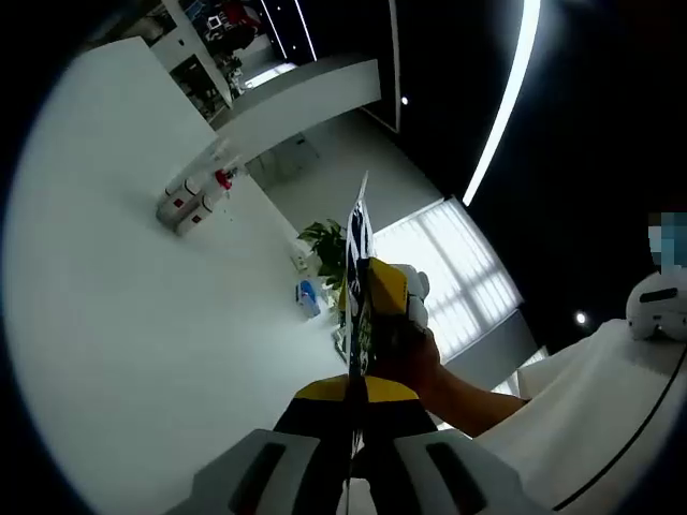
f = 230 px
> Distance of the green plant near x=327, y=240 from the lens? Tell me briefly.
Approximately 3.7ft.
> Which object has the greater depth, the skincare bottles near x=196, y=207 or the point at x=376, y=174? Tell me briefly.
That's the point at x=376, y=174.
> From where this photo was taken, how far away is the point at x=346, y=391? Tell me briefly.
The depth is 0.3ft.
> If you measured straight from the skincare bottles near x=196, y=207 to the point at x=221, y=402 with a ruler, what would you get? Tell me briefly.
Close to 1.0ft.
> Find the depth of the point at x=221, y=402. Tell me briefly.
Close to 0.8ft.
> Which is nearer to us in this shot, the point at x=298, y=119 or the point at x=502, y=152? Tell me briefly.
The point at x=502, y=152 is closer to the camera.
